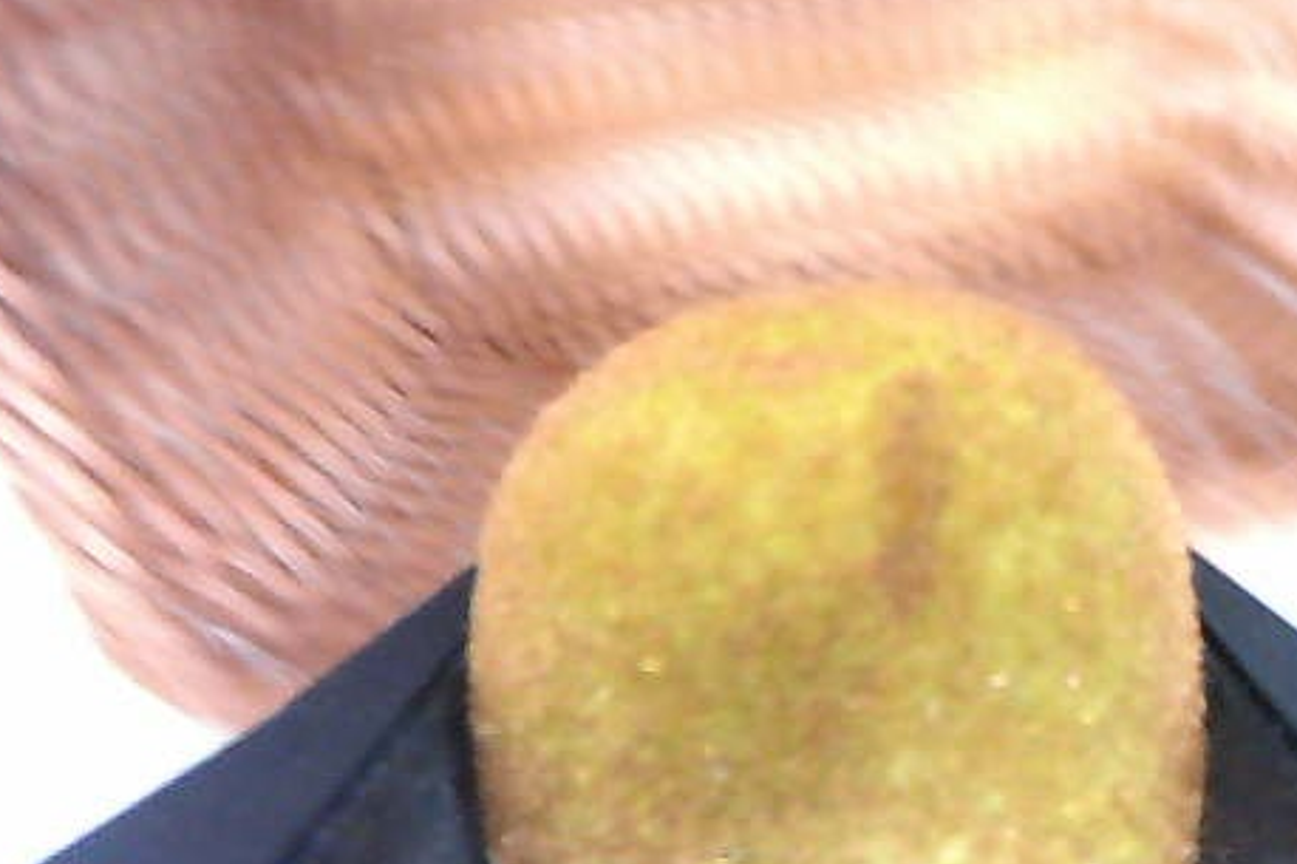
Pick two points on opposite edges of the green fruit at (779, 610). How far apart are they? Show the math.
Real size ≈ 5.1 cm
Edge pixels: (474, 610), (1193, 610)
Apparent size = 1193 - 474 = 719 px
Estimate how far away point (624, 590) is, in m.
0.082
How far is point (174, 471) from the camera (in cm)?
17.8
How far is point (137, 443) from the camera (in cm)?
17.3
